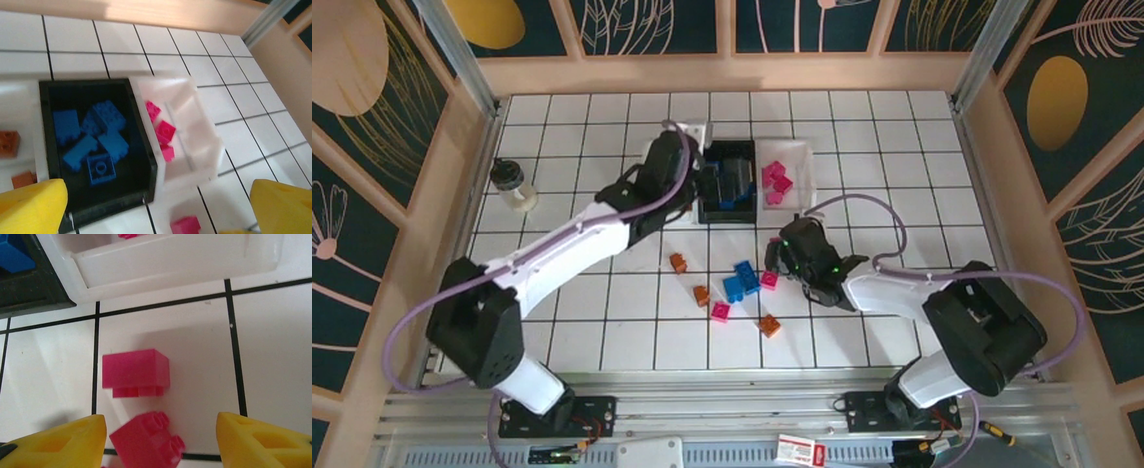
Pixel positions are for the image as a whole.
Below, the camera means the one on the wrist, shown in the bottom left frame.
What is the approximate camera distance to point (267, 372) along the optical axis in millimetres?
110

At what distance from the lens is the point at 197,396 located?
0.391 ft

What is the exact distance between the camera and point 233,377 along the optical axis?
0.378ft

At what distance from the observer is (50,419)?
149 millimetres

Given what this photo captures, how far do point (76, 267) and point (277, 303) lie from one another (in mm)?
121

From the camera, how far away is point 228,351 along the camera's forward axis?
11.9 cm

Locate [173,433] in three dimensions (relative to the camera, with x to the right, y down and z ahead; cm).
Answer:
(1.1, 5.0, 11.9)

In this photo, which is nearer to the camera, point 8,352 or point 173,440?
point 173,440

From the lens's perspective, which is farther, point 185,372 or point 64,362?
point 64,362

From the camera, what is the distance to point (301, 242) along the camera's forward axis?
11.9cm

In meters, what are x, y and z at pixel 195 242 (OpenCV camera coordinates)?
(0.020, -0.055, 0.095)

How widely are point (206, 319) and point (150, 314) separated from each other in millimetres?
40

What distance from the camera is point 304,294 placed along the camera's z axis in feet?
0.37

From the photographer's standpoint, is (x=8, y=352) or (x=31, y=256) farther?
(x=8, y=352)

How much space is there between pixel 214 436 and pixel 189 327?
0.07 m

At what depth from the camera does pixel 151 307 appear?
14.1 centimetres

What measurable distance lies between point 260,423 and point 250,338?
57 millimetres
